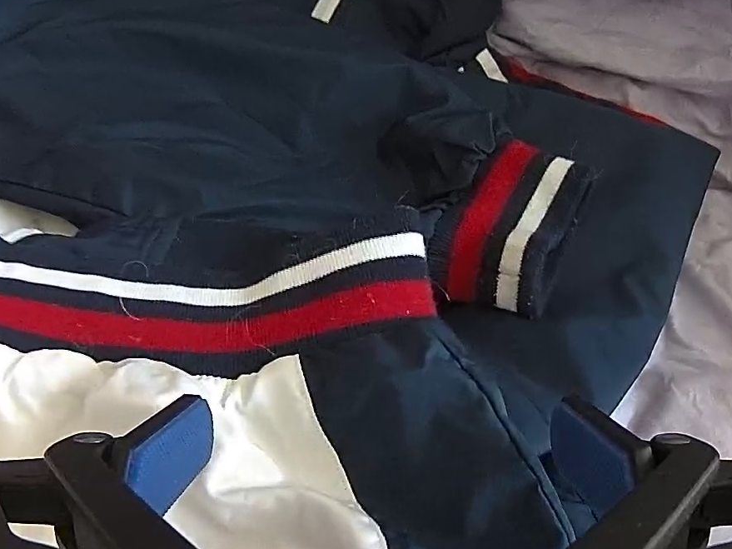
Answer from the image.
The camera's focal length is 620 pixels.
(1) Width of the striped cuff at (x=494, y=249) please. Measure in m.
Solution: 0.048 meters.
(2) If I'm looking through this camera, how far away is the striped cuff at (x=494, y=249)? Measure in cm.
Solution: 24.8 centimeters.
